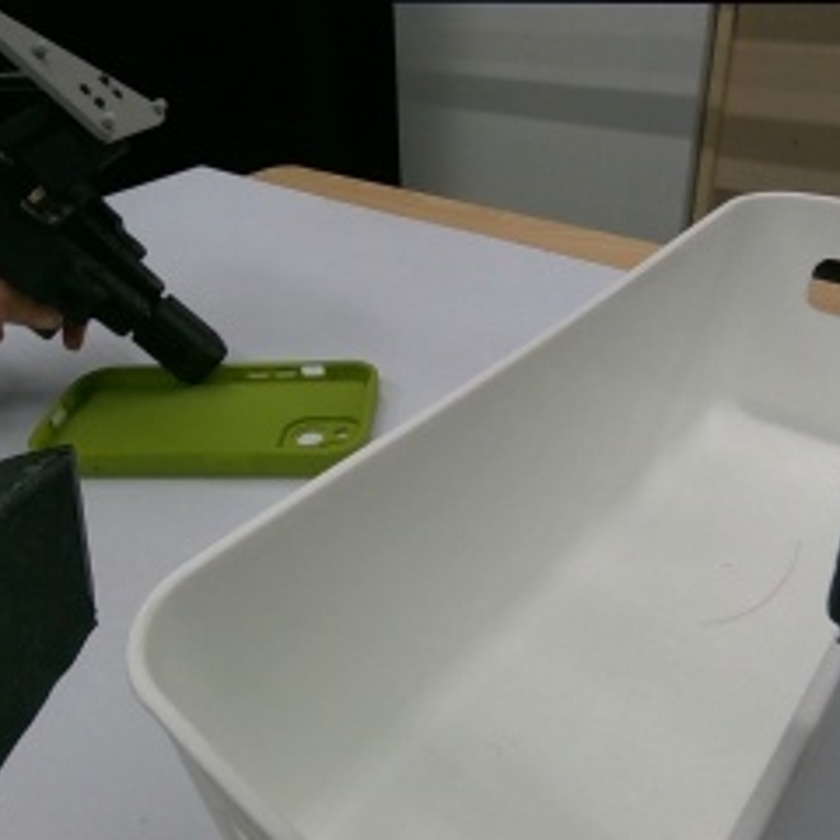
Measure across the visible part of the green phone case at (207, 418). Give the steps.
Actual size ≈ 15.6 cm
Edges: (43, 418), (372, 418)
Size in the image = 372 - 43 = 329 px
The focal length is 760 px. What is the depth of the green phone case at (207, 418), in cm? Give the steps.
Distance = focal length · actual size / size in the image = 760 · 15.6 / 329 = 36.0 cm
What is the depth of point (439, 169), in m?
1.88
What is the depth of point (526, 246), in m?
0.50
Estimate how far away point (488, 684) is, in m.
0.22
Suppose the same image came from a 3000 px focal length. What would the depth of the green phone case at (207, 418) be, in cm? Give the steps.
Distance = focal length · actual size / size in the image = 3000 · 15.6 / 329 = 142.2 cm
